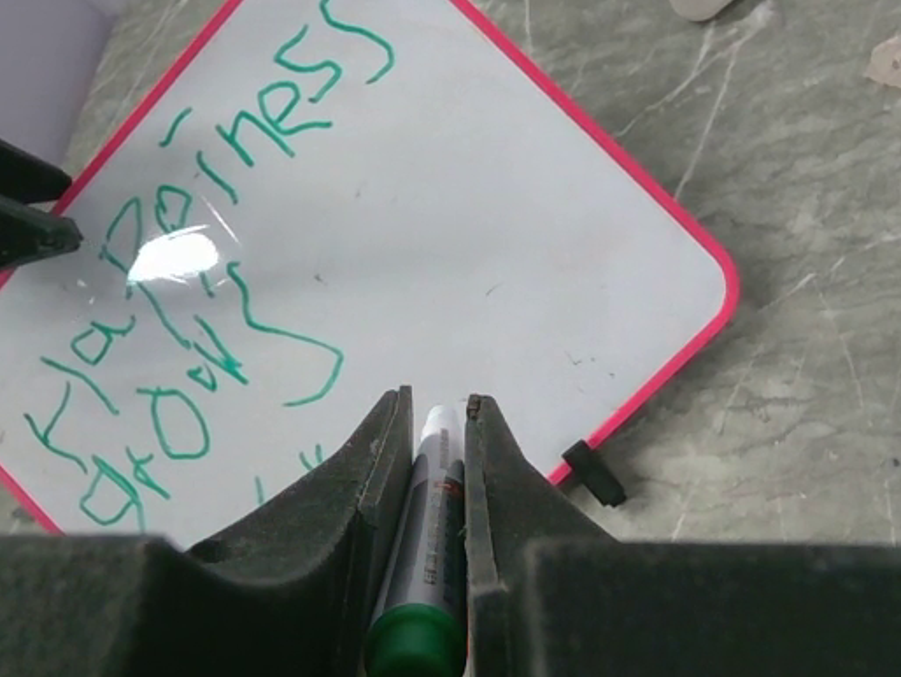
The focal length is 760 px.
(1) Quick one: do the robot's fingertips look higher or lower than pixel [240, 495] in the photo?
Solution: Higher
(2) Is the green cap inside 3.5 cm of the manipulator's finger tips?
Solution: No
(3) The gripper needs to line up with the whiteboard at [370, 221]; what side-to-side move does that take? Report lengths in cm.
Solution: left 4.3
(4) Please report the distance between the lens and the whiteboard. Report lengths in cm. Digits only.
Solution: 37.0
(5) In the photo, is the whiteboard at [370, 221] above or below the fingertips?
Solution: Above
